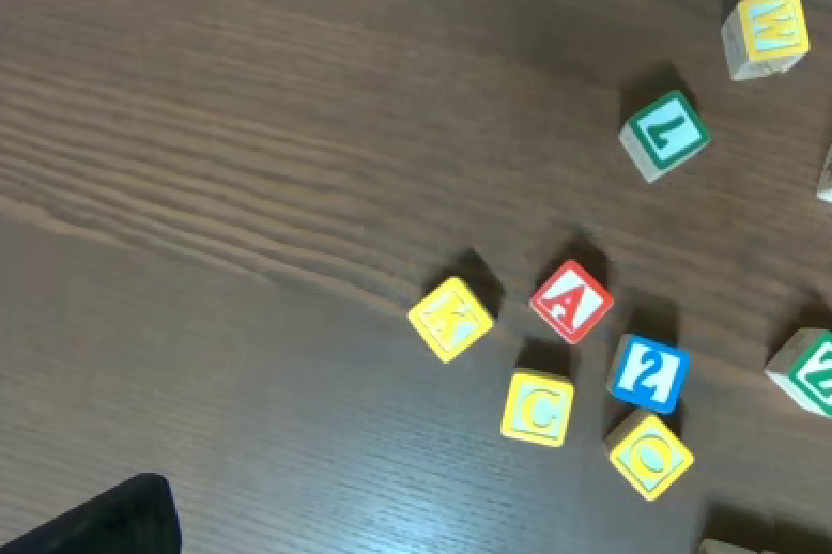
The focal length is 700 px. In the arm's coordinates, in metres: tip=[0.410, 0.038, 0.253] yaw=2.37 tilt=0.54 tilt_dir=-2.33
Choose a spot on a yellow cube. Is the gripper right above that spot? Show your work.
Yellow cube: pixel (450, 319)
Spot straight below the gripper: (505, 380)
Error right in the image ≈ -0.026 m
Error up in the image ≈ 0.030 m
Image right, in the arm's axes = (cos(yaw), sin(yaw)) = (cos(2.37), sin(2.37)) = (-0.717, 0.697)
Image up, in the arm's axes = (-sin(yaw), cos(yaw)) = (-0.697, -0.717)
Move = error right * image right + error up * image up = -0.026 * (-0.717, 0.697) + 0.030 * (-0.697, -0.717) = (-0.002, -0.040) m
Goal = tip + move = (0.410, 0.038) + (-0.002, -0.040) = (0.408, -0.002) m
Length of the move = sqrt((-0.002)^2 + (-0.040)^2) = 0.040 m
Lined up (within 0.02 m)? 0.040 >= 0.02, so no
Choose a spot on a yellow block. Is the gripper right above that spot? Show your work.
Yellow block: pixel (540, 394)
Spot straight below the gripper: (505, 380)
Error right in the image ≈ 0.016 m
Error up in the image ≈ -0.004 m
Image right, in the arm's axes = (cos(yaw), sin(yaw)) = (cos(2.37), sin(2.37)) = (-0.717, 0.697)
Image up, in the arm's axes = (-sin(yaw), cos(yaw)) = (-0.697, -0.717)
Move = error right * image right + error up * image up = 0.016 * (-0.717, 0.697) + (-0.004) * (-0.697, -0.717) = (-0.009, 0.014) m
Goal = tip + move = (0.410, 0.038) + (-0.009, 0.014) = (0.401, 0.052) m
Length of the move = sqrt((-0.009)^2 + 0.014^2) = 0.017 m
Lined up (within 0.02 m)? 0.017 < 0.02, so yes
